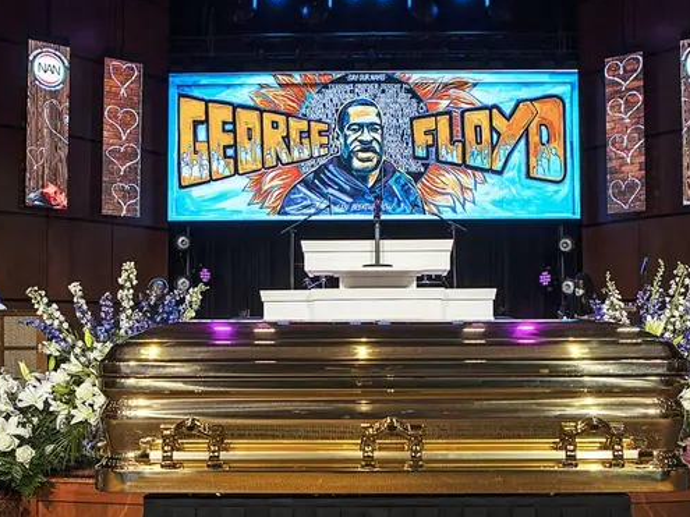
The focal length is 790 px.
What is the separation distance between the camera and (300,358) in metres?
1.95

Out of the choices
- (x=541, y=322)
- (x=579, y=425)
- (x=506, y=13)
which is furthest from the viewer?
(x=506, y=13)

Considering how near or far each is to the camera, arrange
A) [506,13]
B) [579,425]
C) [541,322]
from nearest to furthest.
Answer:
[579,425] → [541,322] → [506,13]

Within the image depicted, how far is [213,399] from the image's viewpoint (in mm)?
1901

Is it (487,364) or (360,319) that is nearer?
(487,364)

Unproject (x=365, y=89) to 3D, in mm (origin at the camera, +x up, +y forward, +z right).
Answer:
(2164, 10226, 273)

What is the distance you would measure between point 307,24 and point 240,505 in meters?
8.91

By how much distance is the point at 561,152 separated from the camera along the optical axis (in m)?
9.96

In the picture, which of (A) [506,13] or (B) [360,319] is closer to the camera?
(B) [360,319]

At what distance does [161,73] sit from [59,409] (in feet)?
25.5

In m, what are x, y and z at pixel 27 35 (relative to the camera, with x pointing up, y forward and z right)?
(2.54, 9.17, -3.62)

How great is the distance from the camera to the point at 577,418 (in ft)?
6.15

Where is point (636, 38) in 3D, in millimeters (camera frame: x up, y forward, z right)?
(2667, 9581, 3534)

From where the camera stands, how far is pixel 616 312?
4689 millimetres

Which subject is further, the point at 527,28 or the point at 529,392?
the point at 527,28

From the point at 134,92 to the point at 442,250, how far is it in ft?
26.0

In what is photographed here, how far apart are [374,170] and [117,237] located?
328 centimetres

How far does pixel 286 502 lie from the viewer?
2207 mm

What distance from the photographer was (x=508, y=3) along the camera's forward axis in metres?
9.99

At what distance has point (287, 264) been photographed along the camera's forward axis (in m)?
10.5

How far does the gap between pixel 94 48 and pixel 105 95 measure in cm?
60

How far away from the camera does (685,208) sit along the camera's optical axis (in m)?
9.03

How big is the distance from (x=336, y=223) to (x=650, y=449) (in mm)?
8592
